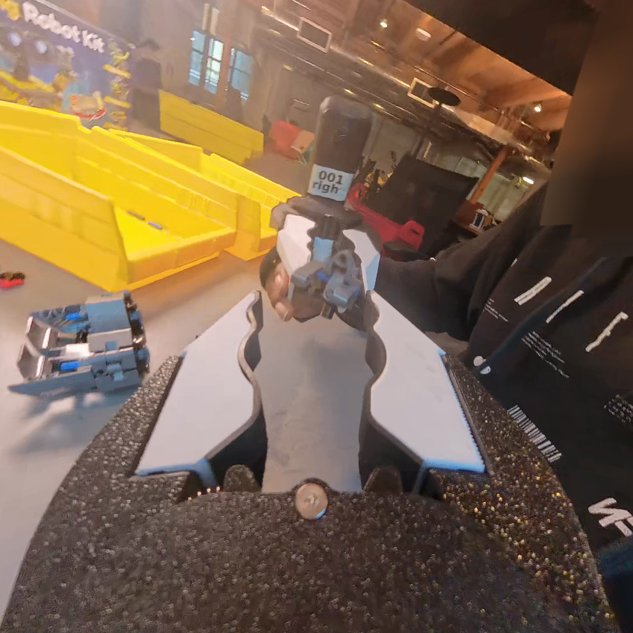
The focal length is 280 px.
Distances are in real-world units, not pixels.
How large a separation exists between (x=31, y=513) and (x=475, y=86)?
275.14 inches

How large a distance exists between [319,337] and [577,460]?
0.856ft

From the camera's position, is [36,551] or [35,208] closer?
[36,551]

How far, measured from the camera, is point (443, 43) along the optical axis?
426.7 cm

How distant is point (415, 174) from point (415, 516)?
1.555m

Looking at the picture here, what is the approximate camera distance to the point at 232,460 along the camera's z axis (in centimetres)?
6.5

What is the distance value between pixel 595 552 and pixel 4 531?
30.0cm

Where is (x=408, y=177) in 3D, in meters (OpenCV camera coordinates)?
(0.446, -0.670, 1.369)

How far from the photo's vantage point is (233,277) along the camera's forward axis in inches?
16.64

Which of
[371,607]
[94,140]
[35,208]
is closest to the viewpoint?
[371,607]

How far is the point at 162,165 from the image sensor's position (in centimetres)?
43.1

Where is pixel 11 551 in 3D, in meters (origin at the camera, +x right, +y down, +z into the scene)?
(-0.141, 0.109, 0.129)

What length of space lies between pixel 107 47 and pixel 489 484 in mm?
770

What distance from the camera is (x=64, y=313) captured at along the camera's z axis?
0.223 metres

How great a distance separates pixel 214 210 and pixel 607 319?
0.459 meters

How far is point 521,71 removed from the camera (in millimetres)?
4149

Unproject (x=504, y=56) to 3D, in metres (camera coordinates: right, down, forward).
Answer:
(2.100, -2.895, 3.184)

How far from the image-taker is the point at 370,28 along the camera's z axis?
4512 mm

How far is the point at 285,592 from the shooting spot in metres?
0.041

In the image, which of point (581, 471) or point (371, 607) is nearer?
point (371, 607)

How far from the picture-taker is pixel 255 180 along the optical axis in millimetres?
618

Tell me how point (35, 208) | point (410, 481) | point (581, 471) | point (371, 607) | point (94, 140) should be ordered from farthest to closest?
point (94, 140) → point (35, 208) → point (581, 471) → point (410, 481) → point (371, 607)
